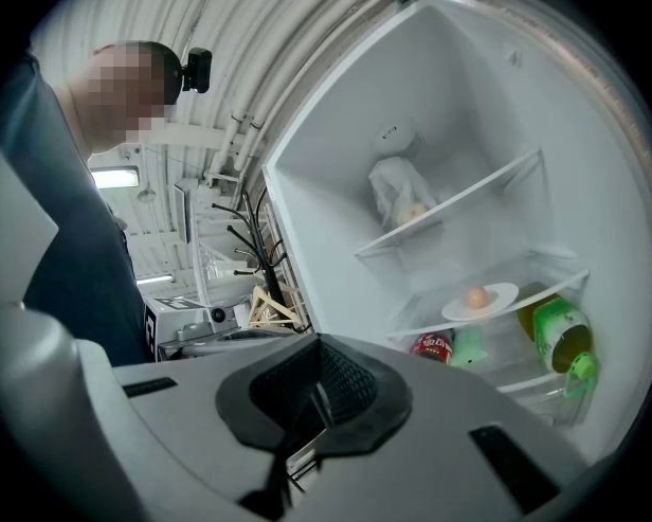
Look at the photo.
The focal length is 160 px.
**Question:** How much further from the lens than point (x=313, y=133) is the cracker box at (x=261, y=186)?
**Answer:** There isn't a cracker box in this view.

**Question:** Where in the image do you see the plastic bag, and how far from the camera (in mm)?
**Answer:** (x=401, y=195), 361 mm

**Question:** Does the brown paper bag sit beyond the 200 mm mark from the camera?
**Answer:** This image doesn't seem to have a brown paper bag in it.

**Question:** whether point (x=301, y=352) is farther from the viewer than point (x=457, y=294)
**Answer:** No.

